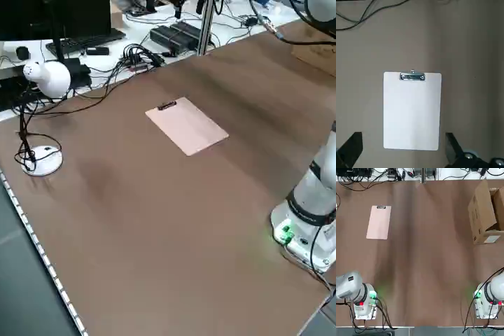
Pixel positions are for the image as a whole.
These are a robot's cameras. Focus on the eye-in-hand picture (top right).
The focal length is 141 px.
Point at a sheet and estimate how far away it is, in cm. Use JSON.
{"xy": [412, 111], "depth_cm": 55.7}
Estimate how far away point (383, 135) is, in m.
0.57
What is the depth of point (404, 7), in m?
0.53
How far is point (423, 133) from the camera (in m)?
0.56
